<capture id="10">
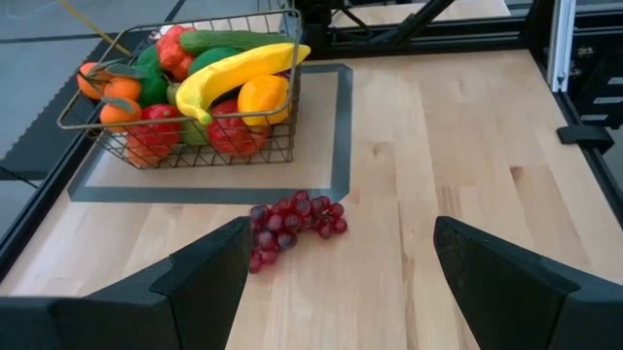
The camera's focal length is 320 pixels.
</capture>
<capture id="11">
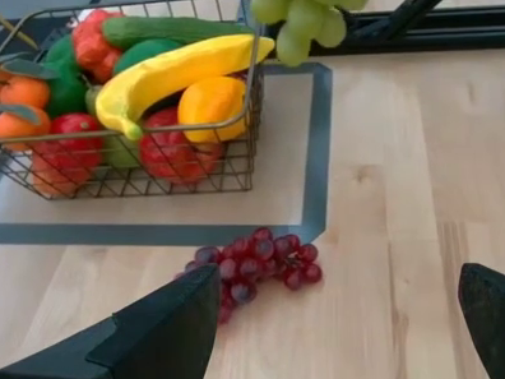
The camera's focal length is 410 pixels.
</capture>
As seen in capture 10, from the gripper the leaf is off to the left.
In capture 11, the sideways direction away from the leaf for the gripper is right.
